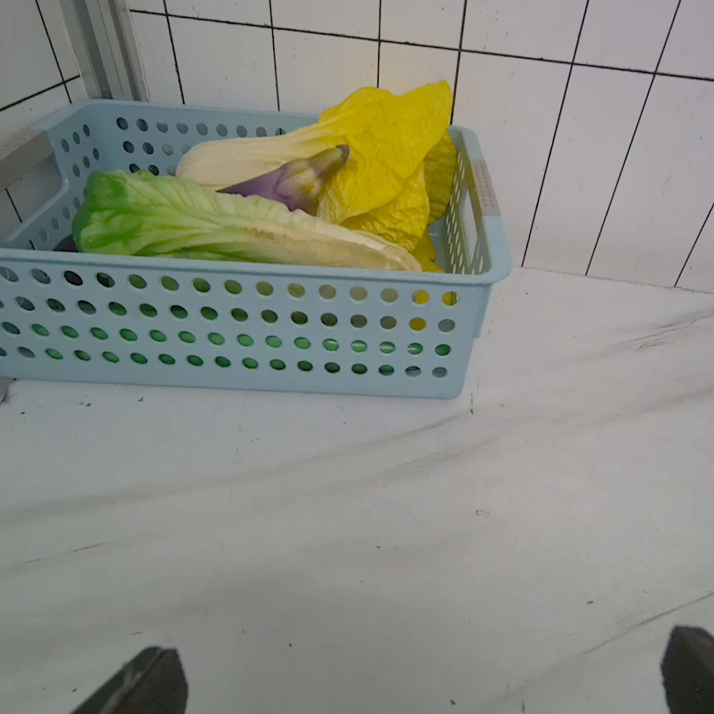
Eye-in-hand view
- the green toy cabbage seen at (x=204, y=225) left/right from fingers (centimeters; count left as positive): 9.0
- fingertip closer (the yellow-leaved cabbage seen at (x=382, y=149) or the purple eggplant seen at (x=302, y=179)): purple eggplant
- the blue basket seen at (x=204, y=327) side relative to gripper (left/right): left
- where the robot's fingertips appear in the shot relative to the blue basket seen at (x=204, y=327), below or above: below
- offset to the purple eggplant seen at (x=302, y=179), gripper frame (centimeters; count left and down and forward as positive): 5.2, -6.0, 25.6
